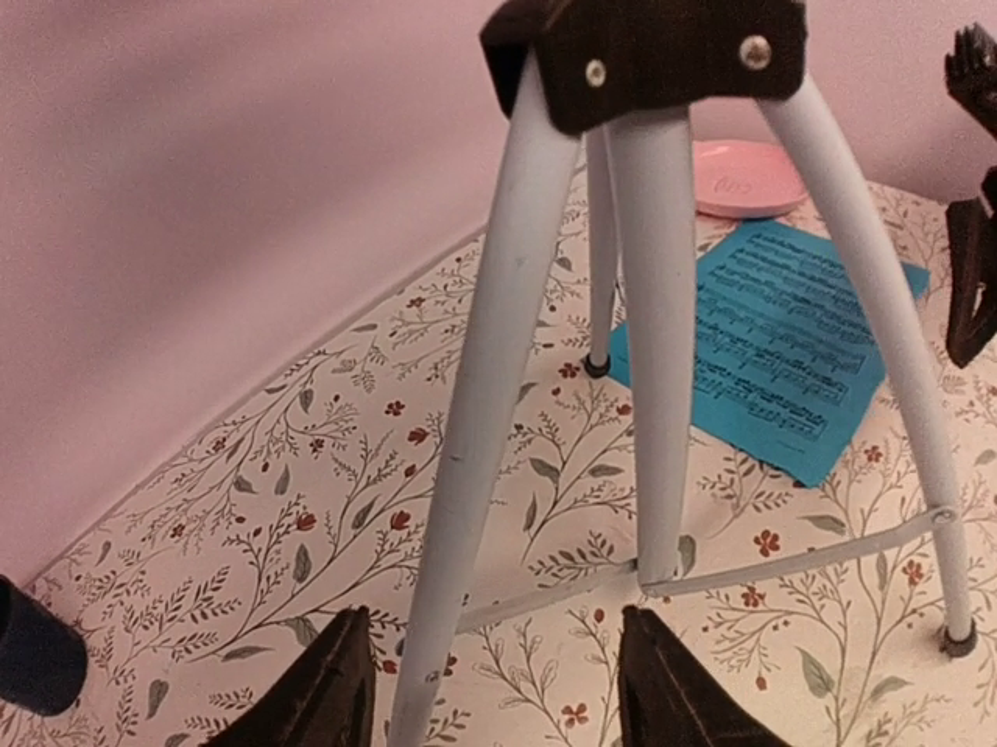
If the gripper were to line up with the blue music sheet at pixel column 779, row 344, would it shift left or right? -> right
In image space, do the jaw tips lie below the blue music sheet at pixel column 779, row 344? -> yes
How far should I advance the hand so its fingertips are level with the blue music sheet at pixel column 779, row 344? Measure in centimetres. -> 28.9 centimetres
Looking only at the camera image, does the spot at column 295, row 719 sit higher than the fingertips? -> no
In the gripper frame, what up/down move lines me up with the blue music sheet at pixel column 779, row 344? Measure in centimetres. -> 6.1 centimetres down
